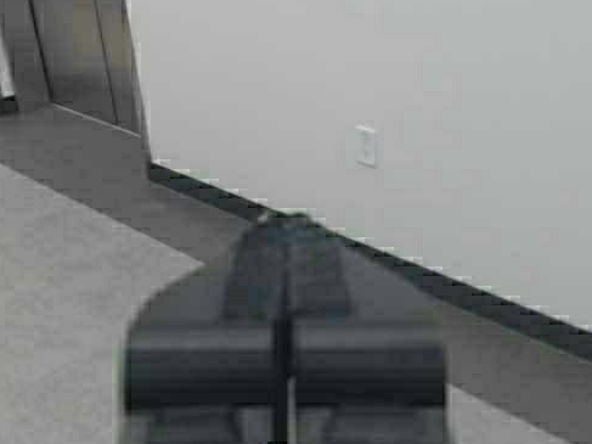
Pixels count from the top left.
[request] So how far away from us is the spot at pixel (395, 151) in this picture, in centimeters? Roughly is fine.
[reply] 208 centimeters.
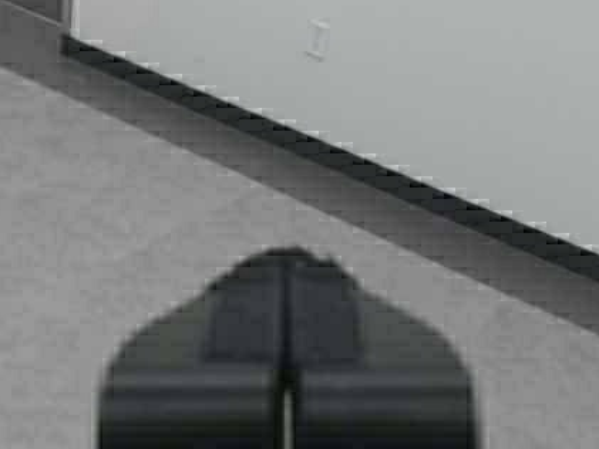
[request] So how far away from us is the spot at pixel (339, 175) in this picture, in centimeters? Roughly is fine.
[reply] 308 centimeters.
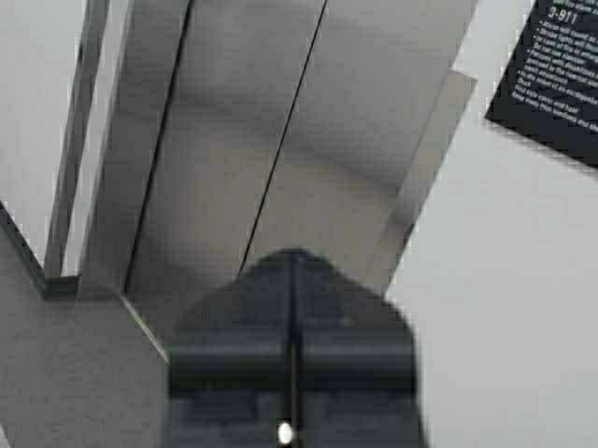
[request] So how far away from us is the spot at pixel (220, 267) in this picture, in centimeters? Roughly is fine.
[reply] 171 centimeters.
